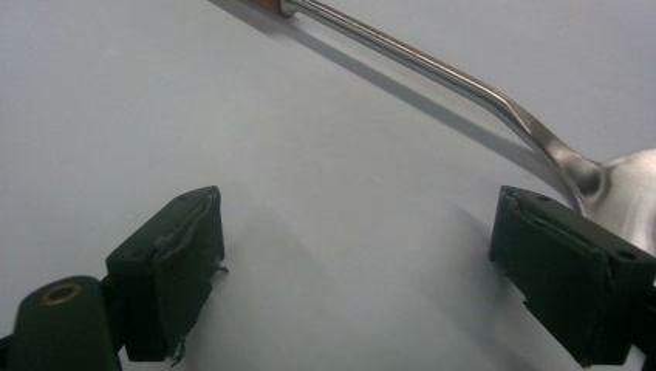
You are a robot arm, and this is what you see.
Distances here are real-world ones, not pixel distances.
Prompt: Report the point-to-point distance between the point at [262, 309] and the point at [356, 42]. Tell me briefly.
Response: Approximately 12.1 cm.

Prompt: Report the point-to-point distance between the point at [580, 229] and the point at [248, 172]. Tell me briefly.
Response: Approximately 10.0 cm.

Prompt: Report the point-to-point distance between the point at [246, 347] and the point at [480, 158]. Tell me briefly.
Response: Approximately 10.5 cm.

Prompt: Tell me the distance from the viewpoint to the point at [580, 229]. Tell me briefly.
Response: Approximately 6.9 cm.

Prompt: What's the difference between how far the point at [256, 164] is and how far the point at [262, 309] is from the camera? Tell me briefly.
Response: 2.2 cm.

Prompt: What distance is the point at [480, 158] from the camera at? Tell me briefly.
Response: 12.9 cm from the camera.

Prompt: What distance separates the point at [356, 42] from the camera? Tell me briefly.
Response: It's roughly 15.5 cm from the lens.

